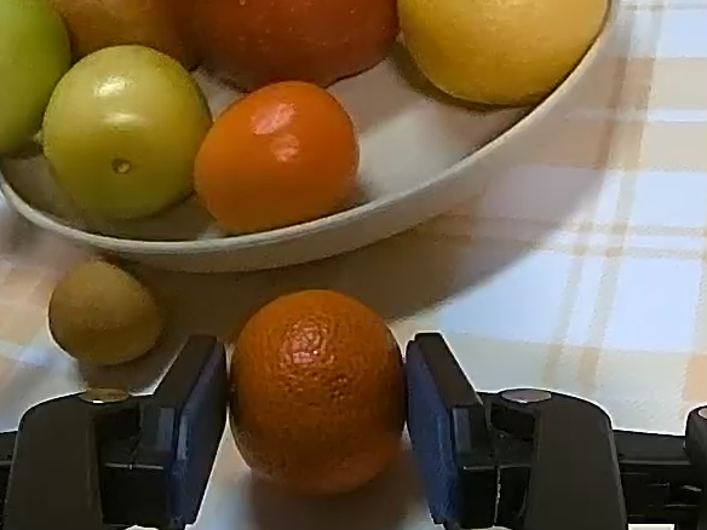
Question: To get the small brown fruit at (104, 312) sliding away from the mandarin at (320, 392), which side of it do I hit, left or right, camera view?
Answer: right

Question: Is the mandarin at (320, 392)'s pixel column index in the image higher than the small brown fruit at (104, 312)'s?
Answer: yes

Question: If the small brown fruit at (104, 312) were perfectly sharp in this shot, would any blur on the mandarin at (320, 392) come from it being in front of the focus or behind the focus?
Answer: in front of the focus

